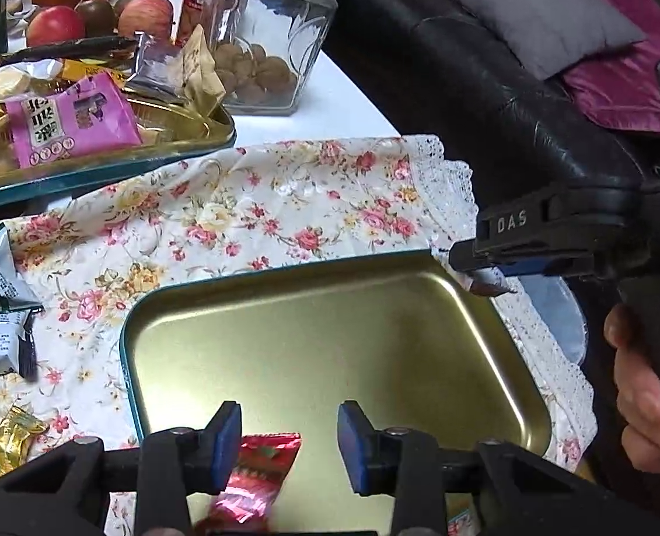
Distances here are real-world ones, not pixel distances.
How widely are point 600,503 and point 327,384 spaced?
0.250 m

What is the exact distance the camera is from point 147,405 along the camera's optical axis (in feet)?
0.800

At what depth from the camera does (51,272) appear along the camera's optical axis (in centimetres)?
27.3

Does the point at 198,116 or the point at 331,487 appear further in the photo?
the point at 198,116

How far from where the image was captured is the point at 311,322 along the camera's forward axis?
0.326m

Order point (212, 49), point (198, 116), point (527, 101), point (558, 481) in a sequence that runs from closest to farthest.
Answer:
1. point (558, 481)
2. point (198, 116)
3. point (212, 49)
4. point (527, 101)

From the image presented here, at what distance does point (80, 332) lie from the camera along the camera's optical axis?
10.12 inches

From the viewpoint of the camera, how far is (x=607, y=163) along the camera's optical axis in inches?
26.40

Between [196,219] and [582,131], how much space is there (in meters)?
0.731

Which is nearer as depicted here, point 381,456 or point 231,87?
point 381,456

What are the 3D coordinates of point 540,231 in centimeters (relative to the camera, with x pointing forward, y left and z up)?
(14.9, -7.9, 1.5)

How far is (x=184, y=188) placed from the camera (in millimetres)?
335

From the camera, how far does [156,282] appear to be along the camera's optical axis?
30.1 centimetres

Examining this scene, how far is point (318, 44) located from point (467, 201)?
0.252 metres

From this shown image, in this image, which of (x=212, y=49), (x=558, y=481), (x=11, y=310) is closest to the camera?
(x=558, y=481)

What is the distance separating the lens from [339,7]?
963mm

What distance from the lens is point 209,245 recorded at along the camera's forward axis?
1.107 feet

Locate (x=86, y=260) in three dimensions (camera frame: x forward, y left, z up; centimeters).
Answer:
(29.0, 18.2, 0.9)

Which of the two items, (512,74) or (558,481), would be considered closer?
(558,481)

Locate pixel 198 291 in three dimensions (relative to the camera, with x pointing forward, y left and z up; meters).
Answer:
(0.282, 0.088, -0.015)

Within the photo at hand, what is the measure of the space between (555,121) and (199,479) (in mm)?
801

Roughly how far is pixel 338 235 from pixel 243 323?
134 mm

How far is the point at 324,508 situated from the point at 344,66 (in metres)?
1.040
